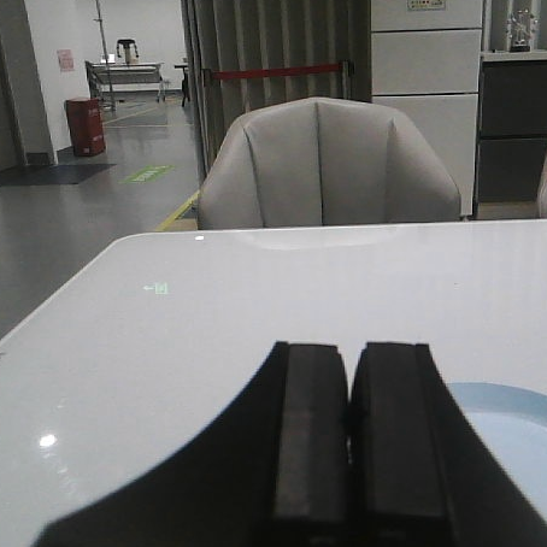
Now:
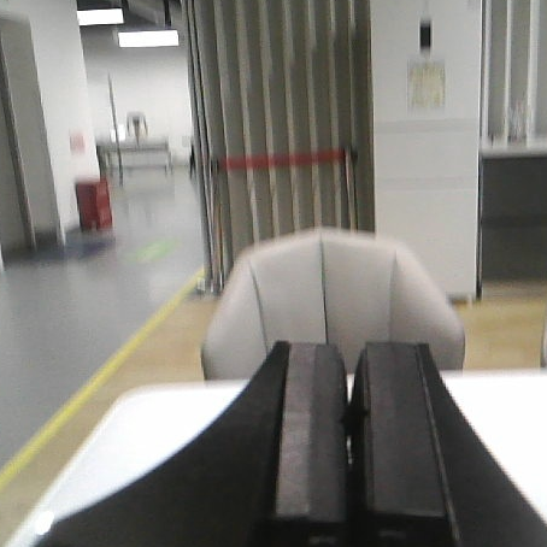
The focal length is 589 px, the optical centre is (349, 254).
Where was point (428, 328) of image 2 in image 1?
[424, 190]
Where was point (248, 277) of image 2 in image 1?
[242, 138]
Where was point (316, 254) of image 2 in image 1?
[311, 118]
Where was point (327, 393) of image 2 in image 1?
on the gripper
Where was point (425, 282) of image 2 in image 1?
[422, 146]
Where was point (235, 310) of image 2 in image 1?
[230, 169]
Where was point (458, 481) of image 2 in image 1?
on the gripper
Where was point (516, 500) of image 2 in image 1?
on the gripper
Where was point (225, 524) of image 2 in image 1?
on the gripper
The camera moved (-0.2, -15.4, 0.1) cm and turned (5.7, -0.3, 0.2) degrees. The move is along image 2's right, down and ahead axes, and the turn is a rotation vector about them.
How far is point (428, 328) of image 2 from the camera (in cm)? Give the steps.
In image 1: (424, 190)
Lens distortion: small
Without the rotation = (424, 190) rotated by (-5.7, 0.3, -0.2) degrees = (427, 249)
Shift in y = 249 - 328 = -79 px
Pixels from centre = 249 - 254 = -5 px
Depth = (focal length * move down - pixels from centre * move ahead) / shift = (589 * (-15.4) - (-5) * 0.1) / (-79) = (-9070.6 - (-0.5)) / (-79) = -9070.1 / (-79) = 114.8 cm
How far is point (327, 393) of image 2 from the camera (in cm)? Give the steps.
In image 1: it moves with the camera, so can't triangulate
Depth ≈ 9.9 cm
